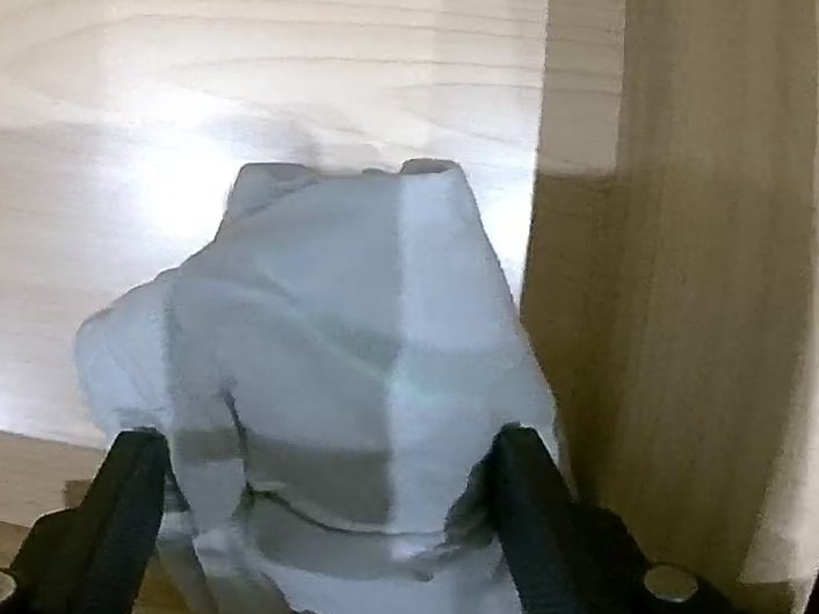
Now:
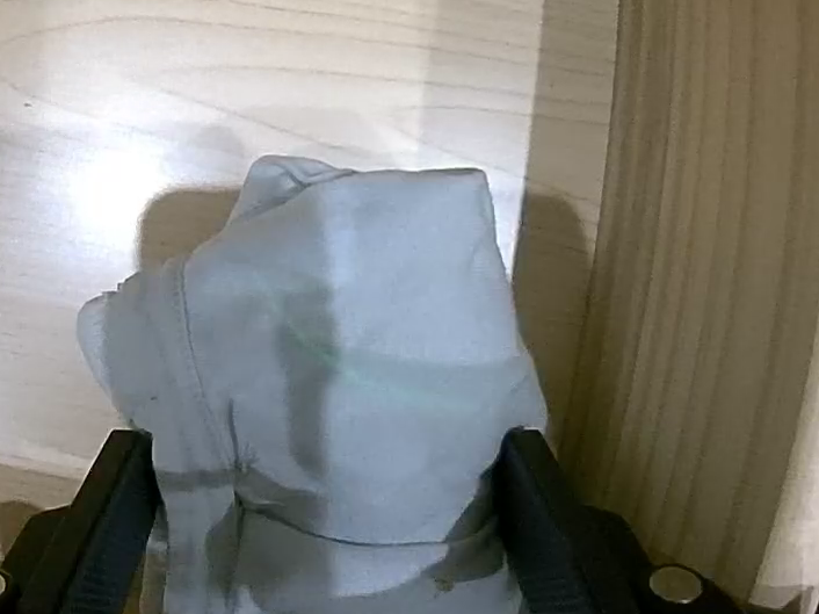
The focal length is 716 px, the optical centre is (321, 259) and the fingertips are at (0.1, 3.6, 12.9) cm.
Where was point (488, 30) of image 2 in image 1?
[492, 8]
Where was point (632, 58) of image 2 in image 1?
[638, 27]
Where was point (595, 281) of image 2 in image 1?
[606, 247]
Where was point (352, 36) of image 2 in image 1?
[355, 22]
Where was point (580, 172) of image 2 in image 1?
[588, 141]
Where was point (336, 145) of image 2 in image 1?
[346, 129]
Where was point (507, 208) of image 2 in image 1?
[519, 182]
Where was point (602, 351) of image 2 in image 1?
[615, 315]
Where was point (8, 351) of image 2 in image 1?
[51, 337]
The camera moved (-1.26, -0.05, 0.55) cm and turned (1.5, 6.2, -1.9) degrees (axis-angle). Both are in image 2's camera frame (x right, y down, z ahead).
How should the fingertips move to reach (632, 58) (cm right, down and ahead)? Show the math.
Same point in image 1: (638, 27)
Lens distortion: significant, but it mostly cancels in the depth
Corrected for the turn = (638, 27) rotated by (-1.5, -6.2, 1.9) degrees = (554, 65)
Disparity in x = 554 - 632 = -78 px
Pixels from centre = 554 - 321 = 233 px
Depth = (focal length * move right - pixels from centre * move ahead) / disparity = (716 * (-1.26) - 233 * 0.55) / (-78) = (-902.16 - 128.15) / (-78) = -1030.31 / (-78) = 13.2 cm
Right of the camera ~ 6.4 cm
Down from the camera ~ -4.1 cm
From the fingertips = (right, down, depth) - fingertips = (6.4, -4.1, 13.2) - (0.1, 3.6, 12.9) = (6.3, -7.7, 0.3) cm
Is that point where the fingertips would close? no
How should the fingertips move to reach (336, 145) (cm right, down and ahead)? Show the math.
Same point in image 1: (346, 129)
Lens distortion: small
Corrected for the turn = (346, 129) rotated by (-1.5, -6.2, 1.9) degrees = (272, 148)
Disparity in x = 272 - 336 = -64 px
Pixels from centre = 272 - 321 = -49 px
Depth = (focal length * move right - pixels from centre * move ahead) / disparity = (716 * (-1.26) - (-49) * 0.55) / (-64) = (-902.16 - (-26.95)) / (-64) = -875.21 / (-64) = 13.7 cm
Right of the camera = (x - centre x) * depth / focal length = (336 - 321) * 13.7 / 716 = 0.3 cm
Down from the camera = (y - centre y) * depth / focal length = (145 - 259) * 13.7 / 716 = -2.2 cm
From the fingertips = (right, down, depth) - fingertips = (0.3, -2.2, 13.7) - (0.1, 3.6, 12.9) = (0.2, -5.8, 0.8) cm
Is that point where the fingertips would close? no
